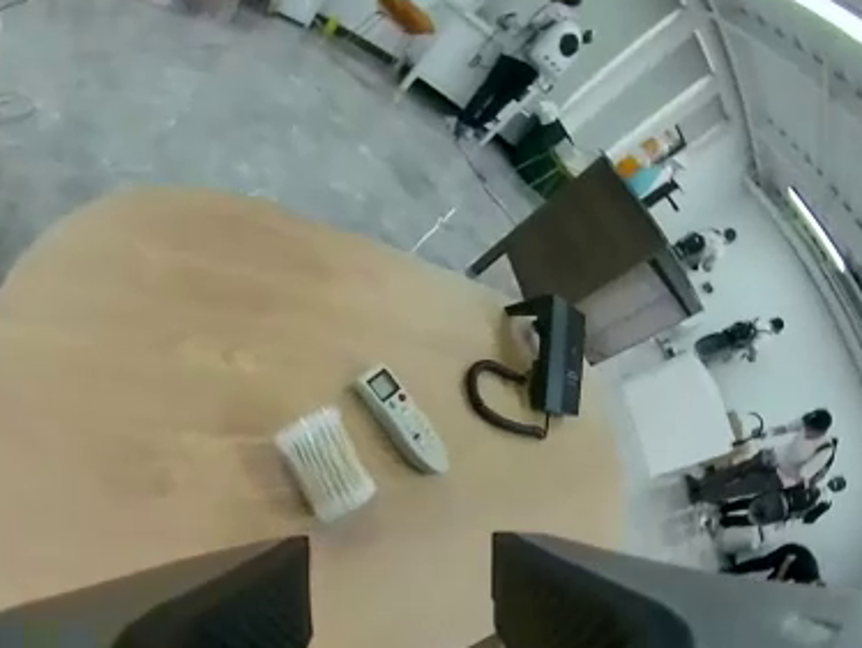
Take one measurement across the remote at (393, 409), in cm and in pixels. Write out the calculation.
Real span ~ 12.7 cm
Edge pixels: (364, 371), (442, 473)
Span in pixels = sqrt((442 - 364)**2 + (473 - 371)**2) = 128 px
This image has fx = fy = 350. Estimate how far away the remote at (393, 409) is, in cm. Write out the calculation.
Distance = focal length * real span / span in pixels = 350 * 12.7 / 128 = 34.7 cm
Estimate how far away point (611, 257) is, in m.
1.036
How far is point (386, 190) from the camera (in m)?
1.458
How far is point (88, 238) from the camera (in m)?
0.230
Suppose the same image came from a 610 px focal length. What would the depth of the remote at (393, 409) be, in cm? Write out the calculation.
Distance = focal length * real span / span in pixels = 610 * 12.7 / 128 = 60.5 cm
